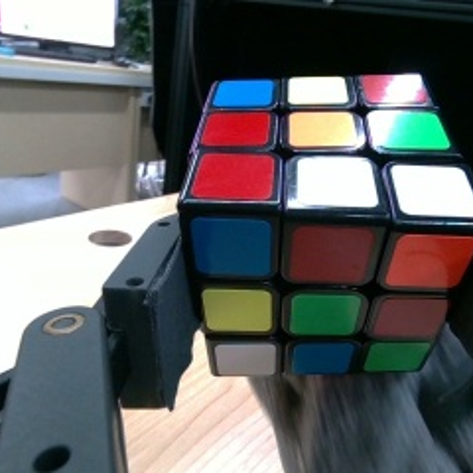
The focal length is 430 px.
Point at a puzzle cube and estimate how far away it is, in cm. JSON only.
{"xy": [332, 227], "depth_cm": 7.9}
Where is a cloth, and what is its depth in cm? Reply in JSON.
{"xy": [373, 422], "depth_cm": 13.2}
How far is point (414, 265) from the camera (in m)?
0.084
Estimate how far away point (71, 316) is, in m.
0.071
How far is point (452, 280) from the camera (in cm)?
8.7
